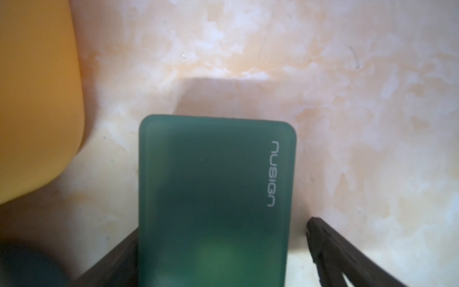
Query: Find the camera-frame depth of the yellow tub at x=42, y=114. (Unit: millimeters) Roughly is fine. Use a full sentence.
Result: Looking through the camera, the yellow tub is about 62 mm away.
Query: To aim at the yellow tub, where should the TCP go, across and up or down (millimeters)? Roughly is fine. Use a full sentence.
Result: In the plane normal to the approach direction, the tool must move to align with the yellow tub by 74 mm left and 69 mm up.
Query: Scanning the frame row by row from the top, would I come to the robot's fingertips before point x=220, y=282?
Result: Yes.
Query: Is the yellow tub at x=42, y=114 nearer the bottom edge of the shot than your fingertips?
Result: No.
